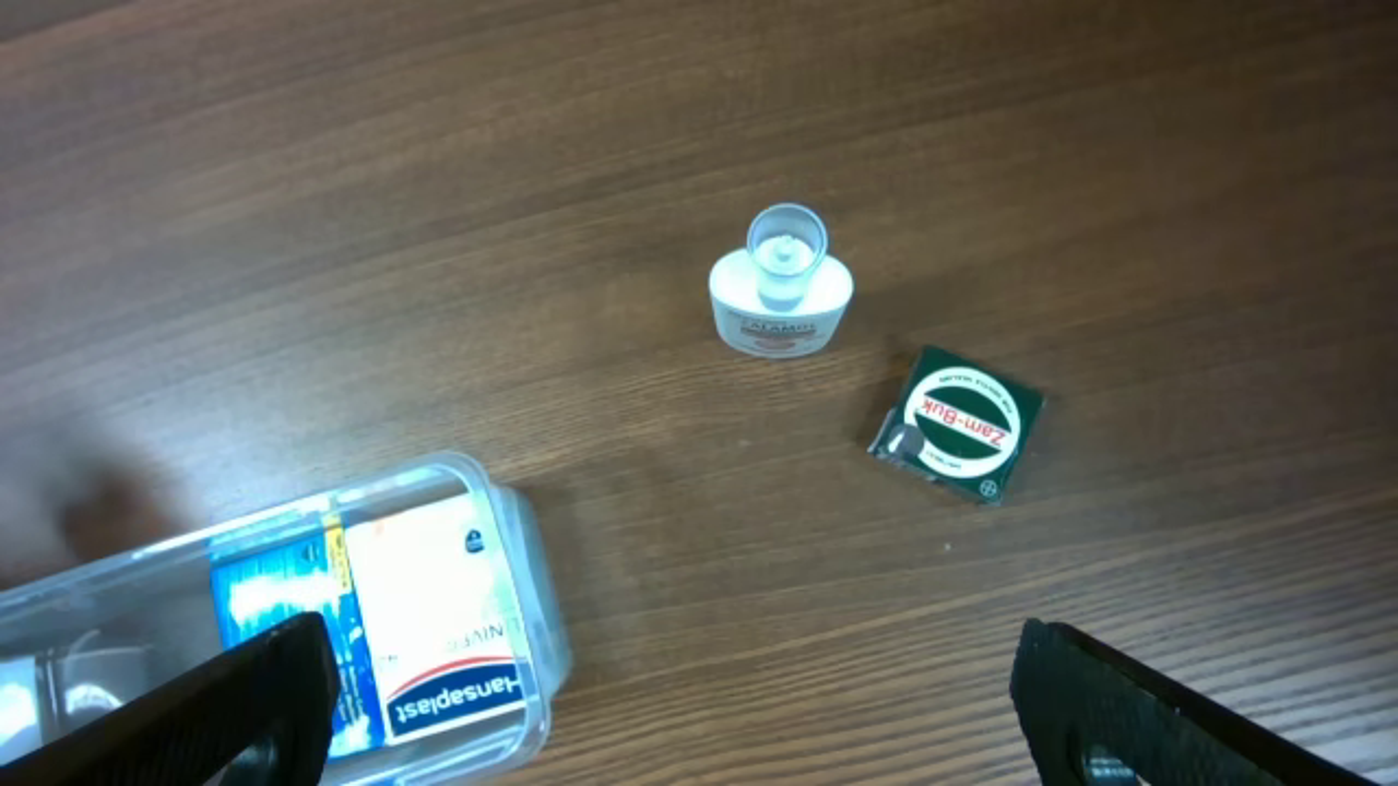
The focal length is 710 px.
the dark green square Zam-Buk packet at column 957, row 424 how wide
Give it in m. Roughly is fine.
0.06 m
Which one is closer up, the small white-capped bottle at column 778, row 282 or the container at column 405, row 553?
the small white-capped bottle
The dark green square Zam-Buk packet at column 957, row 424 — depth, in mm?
357 mm
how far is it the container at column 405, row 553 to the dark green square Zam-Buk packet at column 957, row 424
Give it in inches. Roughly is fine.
11 in
